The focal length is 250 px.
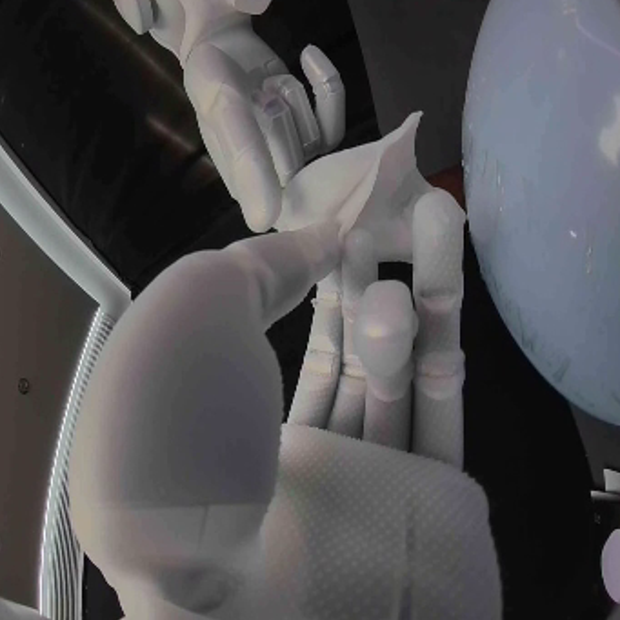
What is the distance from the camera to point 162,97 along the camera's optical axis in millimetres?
752

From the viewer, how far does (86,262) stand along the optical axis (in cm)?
108.1

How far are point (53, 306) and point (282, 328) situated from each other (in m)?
1.28

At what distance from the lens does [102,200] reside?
98.1cm

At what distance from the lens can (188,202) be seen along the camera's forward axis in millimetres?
1096

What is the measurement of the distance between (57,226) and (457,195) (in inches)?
69.24

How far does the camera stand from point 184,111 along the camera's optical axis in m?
0.81

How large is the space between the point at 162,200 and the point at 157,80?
0.49m

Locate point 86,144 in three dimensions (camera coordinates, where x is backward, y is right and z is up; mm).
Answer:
(-772, -1056, 659)

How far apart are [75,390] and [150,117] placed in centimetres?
120.5

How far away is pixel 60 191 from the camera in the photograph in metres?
0.88

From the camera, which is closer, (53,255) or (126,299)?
(53,255)

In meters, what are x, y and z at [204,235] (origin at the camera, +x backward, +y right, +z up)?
(-1.211, -0.556, 0.322)

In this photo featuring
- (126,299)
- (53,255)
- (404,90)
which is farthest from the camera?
(126,299)

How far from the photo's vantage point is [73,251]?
1.00 m

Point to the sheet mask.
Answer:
(366, 182)

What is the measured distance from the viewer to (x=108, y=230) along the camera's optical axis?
110.0 cm

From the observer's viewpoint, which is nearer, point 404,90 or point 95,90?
point 404,90
